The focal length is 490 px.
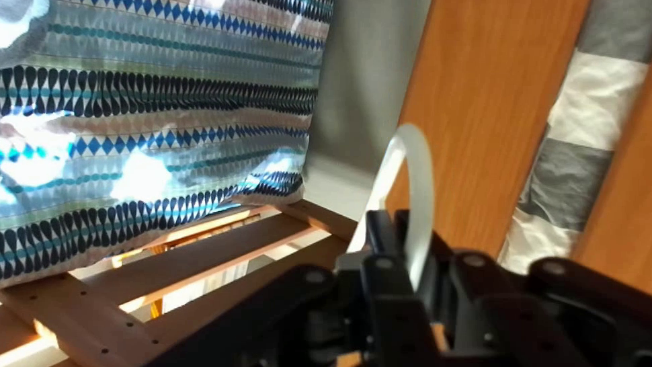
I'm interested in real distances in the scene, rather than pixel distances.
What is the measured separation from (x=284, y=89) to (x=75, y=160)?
2.301 feet

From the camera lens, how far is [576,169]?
456 mm

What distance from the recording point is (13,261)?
0.919 m

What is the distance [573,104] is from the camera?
45.2 centimetres

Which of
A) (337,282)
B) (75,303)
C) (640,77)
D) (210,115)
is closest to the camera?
(337,282)

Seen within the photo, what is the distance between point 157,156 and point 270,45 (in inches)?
18.37

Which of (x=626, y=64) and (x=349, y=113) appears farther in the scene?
(x=349, y=113)

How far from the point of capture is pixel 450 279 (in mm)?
125

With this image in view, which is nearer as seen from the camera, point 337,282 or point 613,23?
point 337,282

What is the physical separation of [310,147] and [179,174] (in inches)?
28.62

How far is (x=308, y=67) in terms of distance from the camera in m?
1.595

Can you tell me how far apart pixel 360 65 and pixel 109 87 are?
38.27 inches

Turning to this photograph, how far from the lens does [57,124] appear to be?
0.915 meters

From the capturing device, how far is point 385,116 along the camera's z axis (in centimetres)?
174.1

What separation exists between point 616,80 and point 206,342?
451mm

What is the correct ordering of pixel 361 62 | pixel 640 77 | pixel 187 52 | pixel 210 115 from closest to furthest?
pixel 640 77, pixel 187 52, pixel 210 115, pixel 361 62

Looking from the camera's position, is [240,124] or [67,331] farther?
[240,124]

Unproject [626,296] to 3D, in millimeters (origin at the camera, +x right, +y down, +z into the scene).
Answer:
(68, 26, 114)

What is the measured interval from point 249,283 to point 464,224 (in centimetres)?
90.2

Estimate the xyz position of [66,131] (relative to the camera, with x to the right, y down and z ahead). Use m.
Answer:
(-0.501, -0.101, 0.935)

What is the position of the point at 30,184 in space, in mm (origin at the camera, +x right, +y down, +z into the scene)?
(-554, 2, 905)

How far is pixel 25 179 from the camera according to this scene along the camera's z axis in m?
0.895

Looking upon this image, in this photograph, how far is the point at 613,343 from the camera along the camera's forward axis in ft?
0.349
